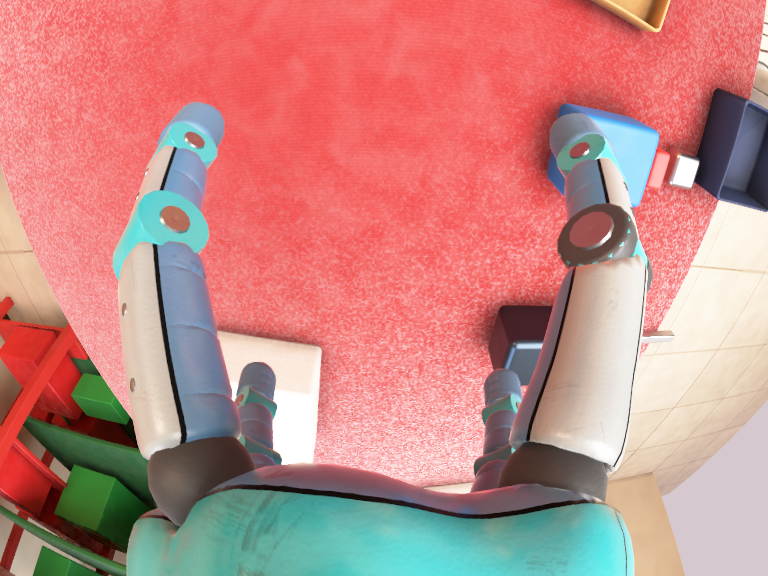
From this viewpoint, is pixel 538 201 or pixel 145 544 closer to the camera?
pixel 145 544

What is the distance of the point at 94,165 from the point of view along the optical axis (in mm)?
378

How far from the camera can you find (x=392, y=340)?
0.55m

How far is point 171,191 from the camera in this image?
0.06m

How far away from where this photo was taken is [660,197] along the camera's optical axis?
398 millimetres

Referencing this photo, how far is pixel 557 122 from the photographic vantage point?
0.294 feet

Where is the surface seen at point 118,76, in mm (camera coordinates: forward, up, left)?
(315, 237, 298)

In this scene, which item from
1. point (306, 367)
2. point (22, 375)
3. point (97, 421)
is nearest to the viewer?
point (306, 367)

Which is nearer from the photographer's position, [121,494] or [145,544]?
[145,544]

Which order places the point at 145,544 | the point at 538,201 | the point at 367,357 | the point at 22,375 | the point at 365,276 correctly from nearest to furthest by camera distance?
the point at 145,544
the point at 538,201
the point at 365,276
the point at 367,357
the point at 22,375

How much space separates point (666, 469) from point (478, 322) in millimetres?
4070

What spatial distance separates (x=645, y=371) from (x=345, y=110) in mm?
2270

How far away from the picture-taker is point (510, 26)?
29.7 cm

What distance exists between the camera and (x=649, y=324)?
53.3cm

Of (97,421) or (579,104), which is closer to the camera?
(579,104)

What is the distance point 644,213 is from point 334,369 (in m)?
0.51

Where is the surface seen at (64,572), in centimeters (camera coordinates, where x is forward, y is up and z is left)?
(97.9, -130.7, 146.8)

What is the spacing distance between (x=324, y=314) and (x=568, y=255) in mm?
477

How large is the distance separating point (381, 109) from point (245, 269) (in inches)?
10.40

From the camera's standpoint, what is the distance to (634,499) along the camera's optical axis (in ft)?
8.80

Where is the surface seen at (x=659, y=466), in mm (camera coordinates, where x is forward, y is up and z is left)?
(2818, -1747, -2697)

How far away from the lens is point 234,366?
0.49 meters

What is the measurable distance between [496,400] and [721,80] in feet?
1.62
